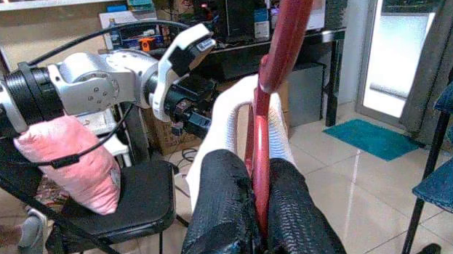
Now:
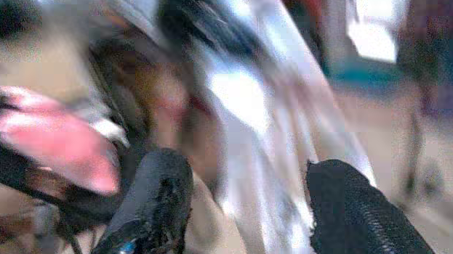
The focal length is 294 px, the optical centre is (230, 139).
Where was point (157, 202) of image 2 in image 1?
on the gripper
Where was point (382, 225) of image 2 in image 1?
on the gripper
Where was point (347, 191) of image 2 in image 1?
on the gripper
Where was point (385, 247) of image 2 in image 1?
on the gripper
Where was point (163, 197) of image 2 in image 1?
on the gripper
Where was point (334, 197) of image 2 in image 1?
on the gripper
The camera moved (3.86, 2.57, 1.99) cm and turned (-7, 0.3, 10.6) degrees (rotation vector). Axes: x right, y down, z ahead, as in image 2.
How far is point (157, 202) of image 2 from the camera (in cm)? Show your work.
Match in image 1: it moves with the camera, so can't triangulate
Depth by eye: about 6.9 cm
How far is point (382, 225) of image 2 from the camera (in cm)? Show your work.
Match in image 1: it moves with the camera, so can't triangulate
Depth by eye: about 6.4 cm
